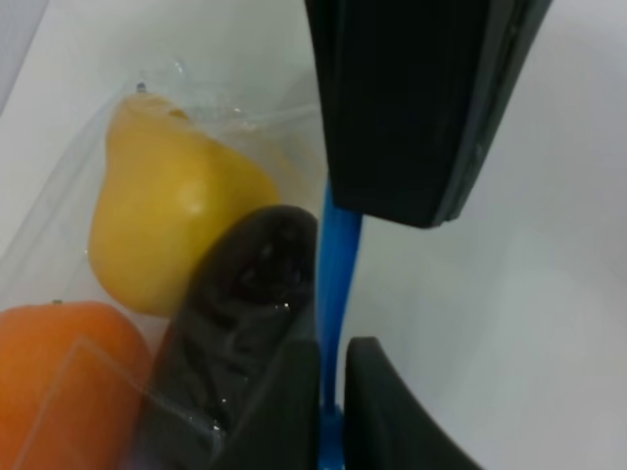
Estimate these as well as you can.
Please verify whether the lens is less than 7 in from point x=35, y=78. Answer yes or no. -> no
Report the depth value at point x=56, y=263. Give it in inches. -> 13.1 in
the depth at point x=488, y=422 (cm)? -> 20.1 cm
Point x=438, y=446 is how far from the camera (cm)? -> 8.3 cm
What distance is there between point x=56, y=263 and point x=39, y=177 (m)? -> 0.056 m
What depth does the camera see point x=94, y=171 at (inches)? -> 13.1 in
